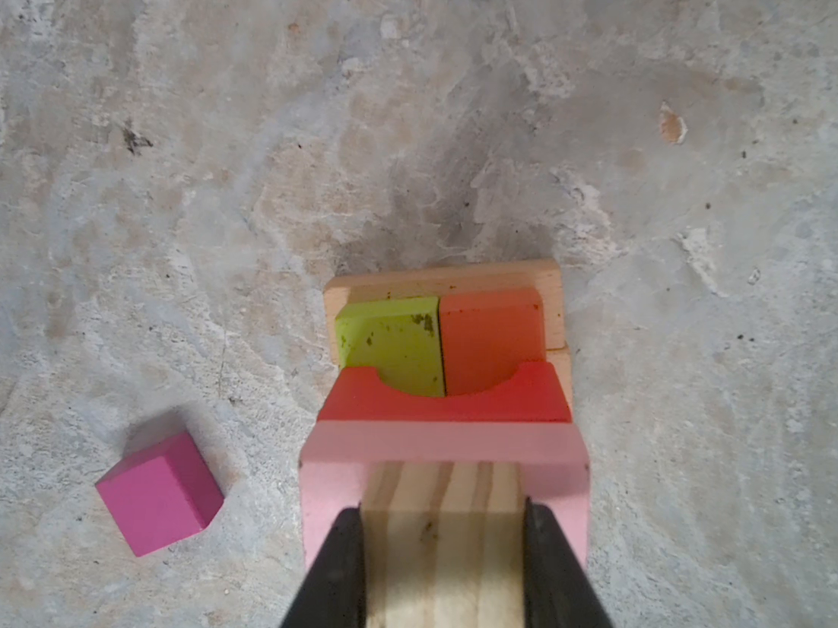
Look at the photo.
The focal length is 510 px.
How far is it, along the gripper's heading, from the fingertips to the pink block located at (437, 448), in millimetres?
approx. 17 millimetres

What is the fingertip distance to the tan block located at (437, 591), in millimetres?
approx. 8 millimetres

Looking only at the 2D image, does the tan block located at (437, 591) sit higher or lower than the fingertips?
lower

